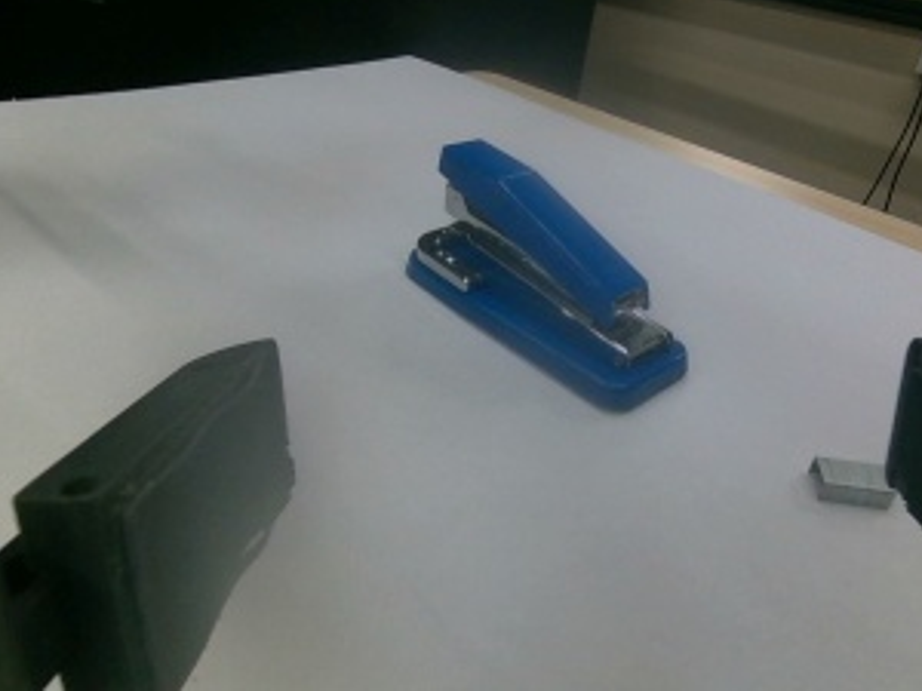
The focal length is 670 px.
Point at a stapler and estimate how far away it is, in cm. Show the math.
Position in the image: (520, 268)
Opposite edges: (508, 343), (587, 226)
Apparent size = sqrt((587 - 508)**2 + (343 - 226)**2) = 141 px
Real size ~ 5.7 cm
Depth = focal length * real size / apparent size = 670 * 5.7 / 141 = 27.1 cm
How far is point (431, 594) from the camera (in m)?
0.18
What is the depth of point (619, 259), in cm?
26.0
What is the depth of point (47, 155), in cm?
38.7
